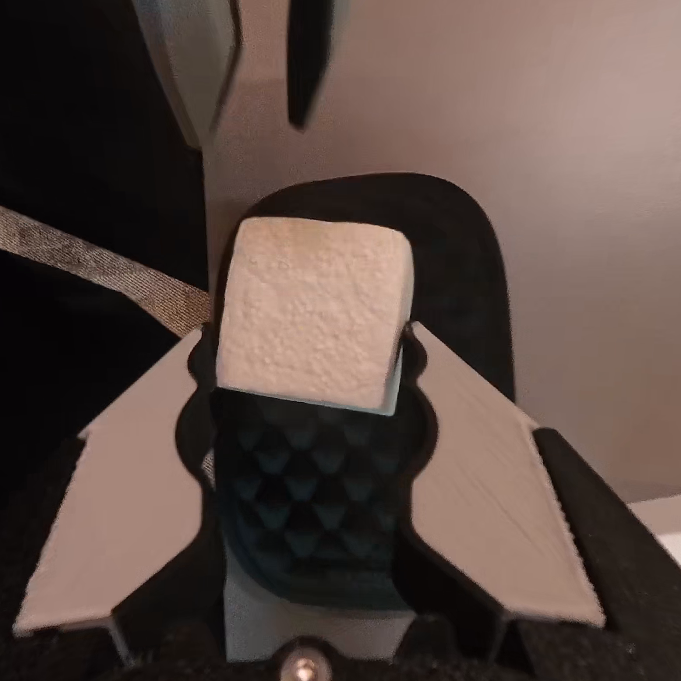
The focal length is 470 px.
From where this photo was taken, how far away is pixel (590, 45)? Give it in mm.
approximately 230 mm
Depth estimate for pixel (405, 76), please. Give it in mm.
approximately 237 mm
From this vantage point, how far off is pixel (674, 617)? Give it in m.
approximately 0.06 m
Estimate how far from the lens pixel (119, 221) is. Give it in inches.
approximately 8 in
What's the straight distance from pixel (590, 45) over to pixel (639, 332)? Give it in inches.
approximately 5 in
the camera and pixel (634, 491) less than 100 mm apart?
no
